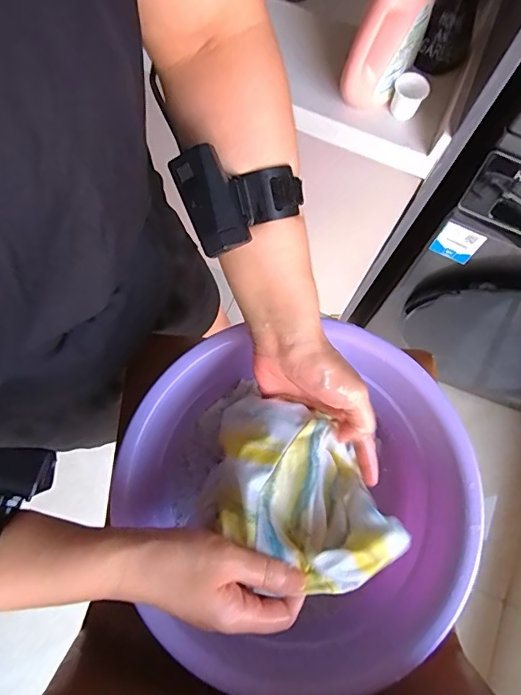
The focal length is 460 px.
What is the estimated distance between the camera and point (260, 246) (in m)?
0.334

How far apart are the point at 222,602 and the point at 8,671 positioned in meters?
1.226

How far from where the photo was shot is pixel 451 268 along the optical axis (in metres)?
0.848

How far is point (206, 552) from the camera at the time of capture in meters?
0.300

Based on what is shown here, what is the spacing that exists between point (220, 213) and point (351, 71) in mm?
452

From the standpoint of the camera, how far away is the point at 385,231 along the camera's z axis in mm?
811

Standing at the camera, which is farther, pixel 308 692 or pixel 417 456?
pixel 417 456

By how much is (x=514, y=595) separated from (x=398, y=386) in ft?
3.567

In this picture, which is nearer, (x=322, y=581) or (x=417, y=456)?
(x=322, y=581)

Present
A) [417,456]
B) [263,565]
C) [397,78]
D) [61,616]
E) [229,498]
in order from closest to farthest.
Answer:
[263,565], [229,498], [417,456], [397,78], [61,616]

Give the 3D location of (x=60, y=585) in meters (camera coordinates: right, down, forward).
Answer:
(-0.123, 0.146, 0.282)

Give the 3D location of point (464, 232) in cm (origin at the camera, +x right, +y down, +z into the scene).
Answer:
(32.3, -18.2, 72.7)

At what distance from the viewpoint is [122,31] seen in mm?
223

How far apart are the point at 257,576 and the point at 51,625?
1162 mm

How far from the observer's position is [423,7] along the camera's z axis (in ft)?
1.722

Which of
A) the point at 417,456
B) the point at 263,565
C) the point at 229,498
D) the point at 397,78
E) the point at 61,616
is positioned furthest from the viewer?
the point at 61,616

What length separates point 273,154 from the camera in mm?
327

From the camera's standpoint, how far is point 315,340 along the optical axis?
34.9cm

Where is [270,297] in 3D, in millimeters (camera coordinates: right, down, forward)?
(8, -37, 343)

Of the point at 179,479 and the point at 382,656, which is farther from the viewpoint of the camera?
the point at 179,479

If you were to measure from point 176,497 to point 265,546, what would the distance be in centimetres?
16.9

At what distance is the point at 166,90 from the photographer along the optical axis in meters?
0.321

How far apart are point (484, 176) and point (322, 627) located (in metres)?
0.602
